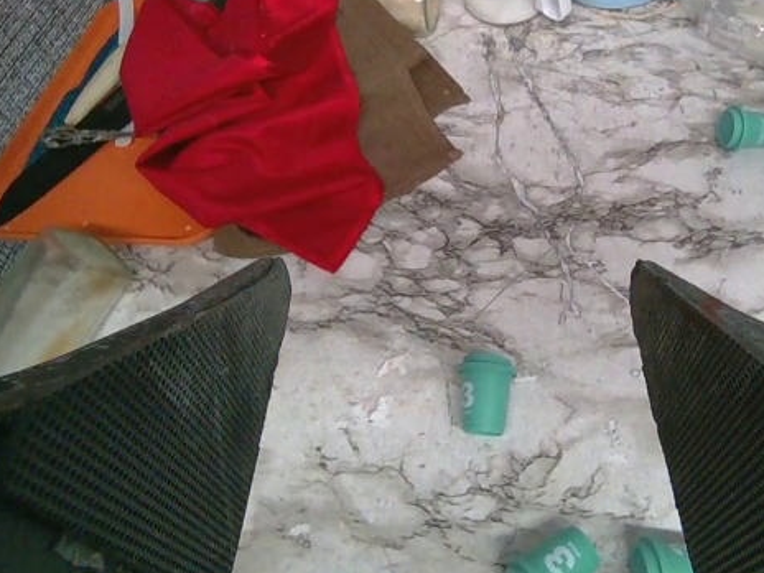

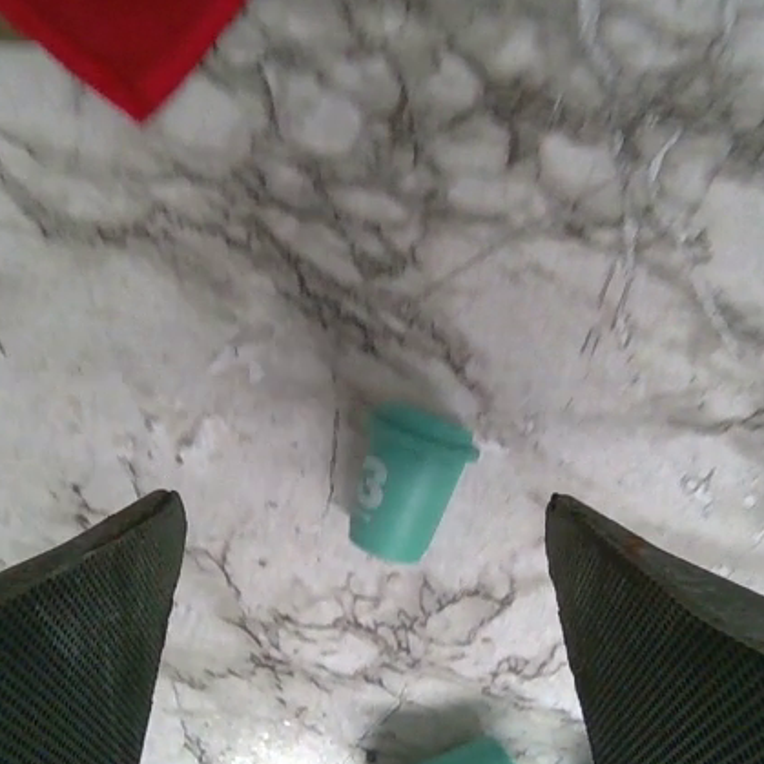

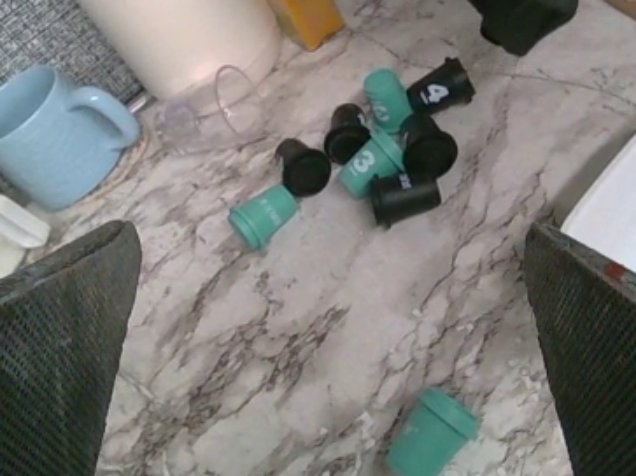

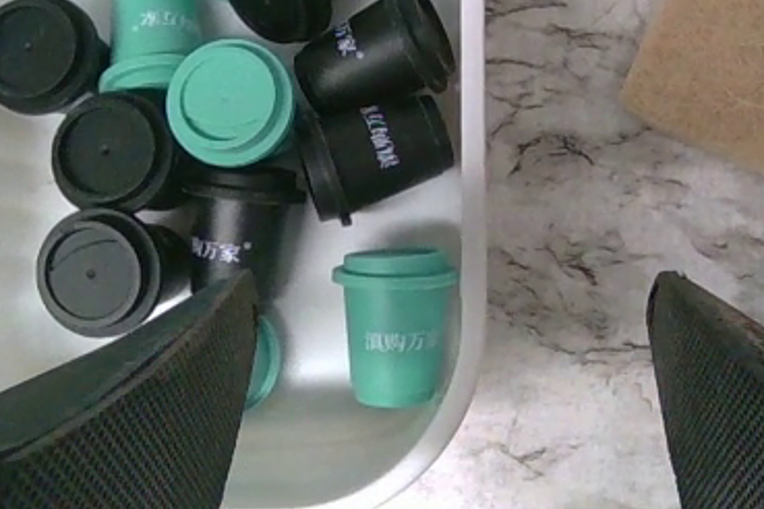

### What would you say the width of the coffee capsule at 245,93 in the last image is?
1.4 in

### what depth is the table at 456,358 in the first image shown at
16.5 in

